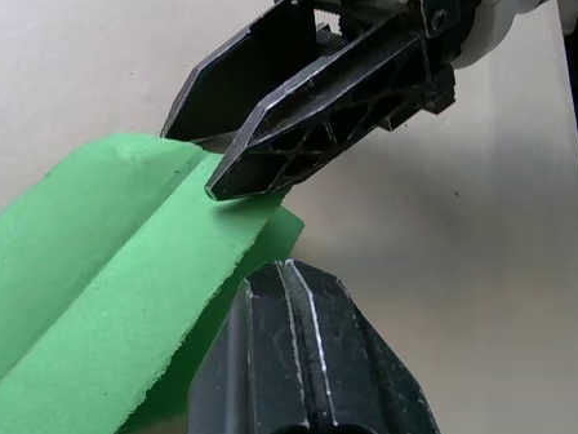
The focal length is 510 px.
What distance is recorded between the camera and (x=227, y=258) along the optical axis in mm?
135

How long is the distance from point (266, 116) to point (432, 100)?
5.9 centimetres

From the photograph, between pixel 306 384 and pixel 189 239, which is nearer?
pixel 306 384

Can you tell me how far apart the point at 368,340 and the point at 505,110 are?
0.819ft

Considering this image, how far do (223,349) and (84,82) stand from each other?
170 mm

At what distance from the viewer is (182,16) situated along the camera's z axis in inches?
9.89

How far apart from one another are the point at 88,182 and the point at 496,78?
0.794ft

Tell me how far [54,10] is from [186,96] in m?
0.10

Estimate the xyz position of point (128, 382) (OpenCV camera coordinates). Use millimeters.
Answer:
(-36, 37, 109)

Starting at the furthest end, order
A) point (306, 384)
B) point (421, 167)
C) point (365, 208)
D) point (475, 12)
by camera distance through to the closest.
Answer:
1. point (421, 167)
2. point (365, 208)
3. point (475, 12)
4. point (306, 384)

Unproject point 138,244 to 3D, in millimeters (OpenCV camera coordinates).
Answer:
(-42, 8, 140)

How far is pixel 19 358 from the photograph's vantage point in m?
0.12

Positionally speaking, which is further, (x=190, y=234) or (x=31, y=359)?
(x=190, y=234)

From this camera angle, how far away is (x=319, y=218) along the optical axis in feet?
0.63

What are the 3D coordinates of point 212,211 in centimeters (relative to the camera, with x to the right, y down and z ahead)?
(-2.3, -0.2, 14.9)

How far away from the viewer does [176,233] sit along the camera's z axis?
14.2cm

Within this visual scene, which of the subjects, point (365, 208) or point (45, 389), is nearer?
point (45, 389)

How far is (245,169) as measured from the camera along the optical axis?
0.14 meters

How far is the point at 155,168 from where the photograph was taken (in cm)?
16.5

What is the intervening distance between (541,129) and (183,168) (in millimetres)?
209

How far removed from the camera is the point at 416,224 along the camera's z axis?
21.1cm

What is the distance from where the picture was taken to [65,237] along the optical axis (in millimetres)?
145

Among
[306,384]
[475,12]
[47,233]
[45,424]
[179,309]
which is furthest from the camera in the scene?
[475,12]
